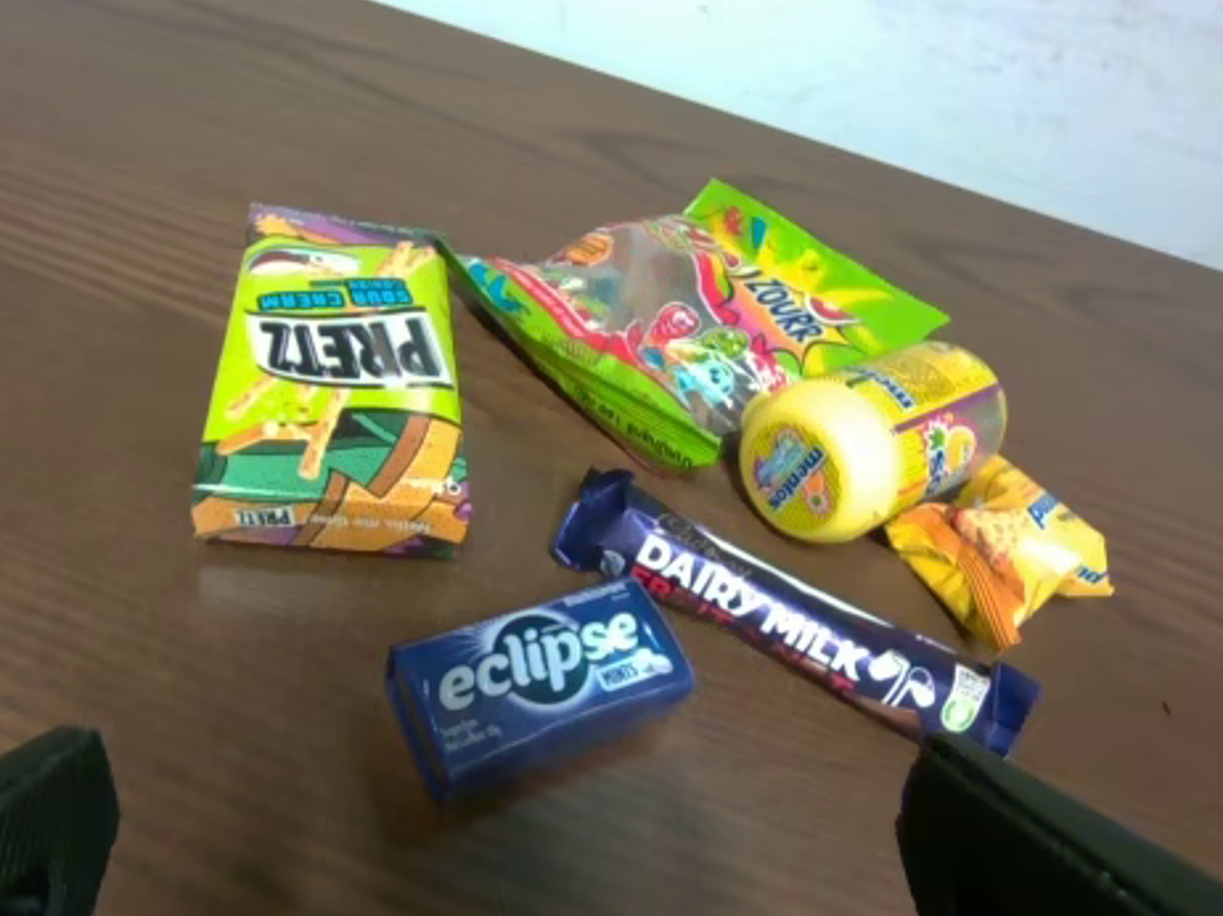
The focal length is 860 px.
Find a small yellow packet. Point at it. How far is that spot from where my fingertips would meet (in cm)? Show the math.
Where the fingertips would meet: pixel (493, 776), depth ~ 9.5 cm
Small yellow packet: pixel (1004, 551), depth ~ 27.5 cm
Ahead = object depth - fingertip depth = 27.5 - 9.5 = 18.0 cm
Right of the fingertips ~ 16.3 cm
Down from the fingertips ~ -0.8 cm
Distance = sqrt(ahead**2 + right**2 + down**2) = sqrt(18.0**2 + 16.3**2 + (-0.8)**2) = 24.3 cm
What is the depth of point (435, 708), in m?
0.21
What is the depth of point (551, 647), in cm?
23.1
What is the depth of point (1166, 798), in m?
0.27
